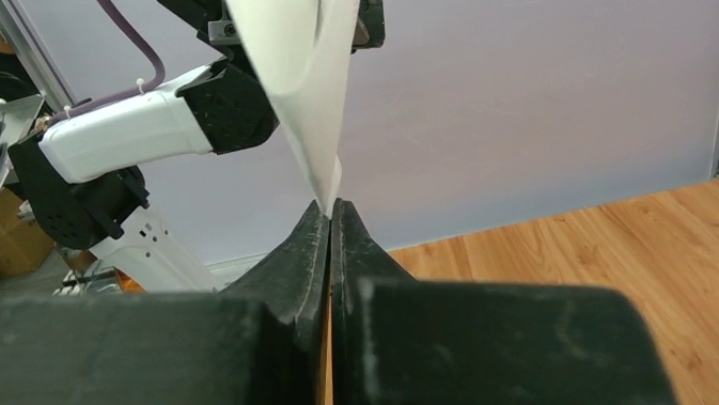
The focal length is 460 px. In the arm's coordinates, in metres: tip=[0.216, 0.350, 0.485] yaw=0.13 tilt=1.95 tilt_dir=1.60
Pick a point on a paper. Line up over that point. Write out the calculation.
Paper: pixel (297, 45)
Spot straight below the gripper: below the picture
Offset right in the picture ~ 0.017 m
Offset up in the picture ~ -0.047 m (measured parallel to the ground, though from here the point appears above the landing spot)
Picture right, in the arm's axes = (cos(yaw), sin(yaw)) = (cos(0.13), sin(0.13)) = (0.992, 0.130)
Picture up, in the arm's axes = (-sin(yaw), cos(yaw)) = (-0.130, 0.992)
Move = offset right * picture right + offset up * picture up = 0.017 * (0.992, 0.130) + (-0.047) * (-0.130, 0.992) = (0.023, -0.044) m
New position = tip + move = (0.216, 0.350) + (0.023, -0.044) = (0.239, 0.306) m
Length of the move = sqrt(0.023**2 + (-0.044)**2) = 0.050 m
Lined up to begin with (within 0.02 m)? 0.050 >= 0.02, so no
